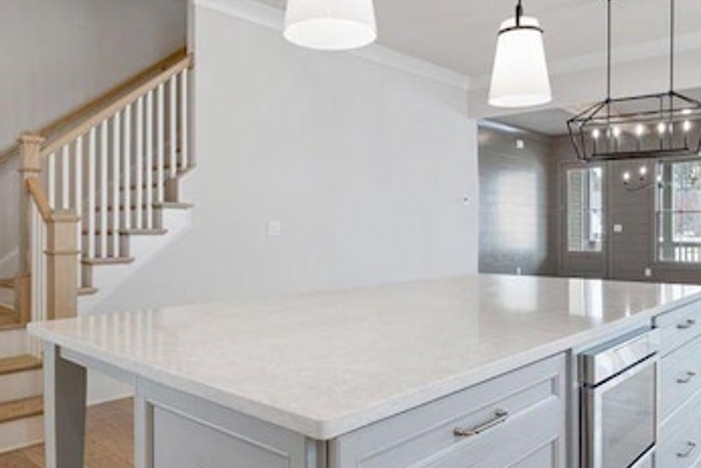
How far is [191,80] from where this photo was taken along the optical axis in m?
4.17

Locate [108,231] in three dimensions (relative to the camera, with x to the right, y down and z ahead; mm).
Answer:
(-1694, -17, 4244)

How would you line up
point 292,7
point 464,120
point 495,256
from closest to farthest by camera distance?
point 292,7, point 464,120, point 495,256

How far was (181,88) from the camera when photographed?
4215mm

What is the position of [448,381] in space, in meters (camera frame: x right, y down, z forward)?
(0.18, 0.28, 1.13)

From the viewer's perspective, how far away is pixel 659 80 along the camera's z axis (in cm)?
535

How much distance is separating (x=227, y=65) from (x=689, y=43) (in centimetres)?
392

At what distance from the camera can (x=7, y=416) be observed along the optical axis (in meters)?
3.03

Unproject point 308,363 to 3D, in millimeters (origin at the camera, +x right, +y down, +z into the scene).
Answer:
(-85, 268, 1255)

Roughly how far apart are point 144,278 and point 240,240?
2.50 ft

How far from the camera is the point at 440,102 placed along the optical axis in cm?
635

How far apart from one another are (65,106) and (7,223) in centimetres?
103

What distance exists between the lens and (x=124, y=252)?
4014 millimetres

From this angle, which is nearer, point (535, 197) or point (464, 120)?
point (464, 120)

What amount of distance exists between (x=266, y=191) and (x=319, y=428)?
383cm

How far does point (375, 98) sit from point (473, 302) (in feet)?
12.3

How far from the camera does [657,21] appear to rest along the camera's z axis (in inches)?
186

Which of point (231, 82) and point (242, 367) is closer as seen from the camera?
point (242, 367)

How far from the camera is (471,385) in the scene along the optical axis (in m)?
1.20

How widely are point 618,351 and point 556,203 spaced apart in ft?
31.8

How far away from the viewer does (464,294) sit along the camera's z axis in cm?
237

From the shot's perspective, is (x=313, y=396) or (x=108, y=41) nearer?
(x=313, y=396)

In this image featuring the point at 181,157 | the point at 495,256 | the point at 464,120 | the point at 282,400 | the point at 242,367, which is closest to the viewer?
the point at 282,400
